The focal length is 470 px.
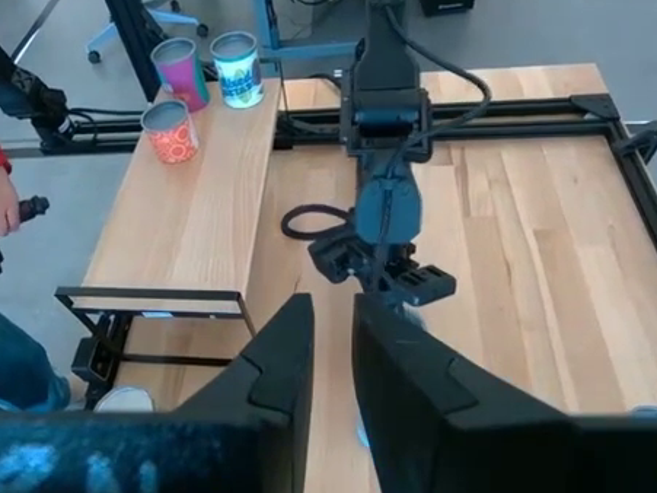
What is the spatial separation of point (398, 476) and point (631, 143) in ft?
2.735

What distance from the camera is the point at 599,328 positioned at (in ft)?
2.026

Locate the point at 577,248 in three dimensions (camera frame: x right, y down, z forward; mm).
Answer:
(340, 3, 688)

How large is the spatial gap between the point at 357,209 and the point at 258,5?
1786mm

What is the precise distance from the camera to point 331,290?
67.0 cm

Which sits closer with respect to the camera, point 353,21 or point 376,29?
point 376,29

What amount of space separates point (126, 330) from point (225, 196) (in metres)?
0.247

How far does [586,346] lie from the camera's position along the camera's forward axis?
1.984ft

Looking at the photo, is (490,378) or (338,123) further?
(338,123)

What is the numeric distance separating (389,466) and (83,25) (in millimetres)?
3622

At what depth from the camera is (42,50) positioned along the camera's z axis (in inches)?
110.59

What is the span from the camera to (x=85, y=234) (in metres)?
1.841

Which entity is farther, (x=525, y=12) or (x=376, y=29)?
(x=525, y=12)

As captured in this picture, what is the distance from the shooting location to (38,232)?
1859 millimetres

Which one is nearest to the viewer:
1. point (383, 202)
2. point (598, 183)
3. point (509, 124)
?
point (383, 202)

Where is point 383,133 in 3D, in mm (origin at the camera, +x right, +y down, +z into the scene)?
(51, -108, 458)

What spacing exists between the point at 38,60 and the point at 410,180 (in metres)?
3.179

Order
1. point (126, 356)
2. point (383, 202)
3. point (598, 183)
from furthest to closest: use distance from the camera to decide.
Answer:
point (598, 183)
point (126, 356)
point (383, 202)

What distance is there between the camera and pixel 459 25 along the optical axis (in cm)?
252.8

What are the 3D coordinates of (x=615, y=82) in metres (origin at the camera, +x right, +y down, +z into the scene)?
(1.248, -0.719, 2.188)

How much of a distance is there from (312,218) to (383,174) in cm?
32.0

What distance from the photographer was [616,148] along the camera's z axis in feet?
2.514

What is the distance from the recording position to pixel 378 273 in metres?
0.475
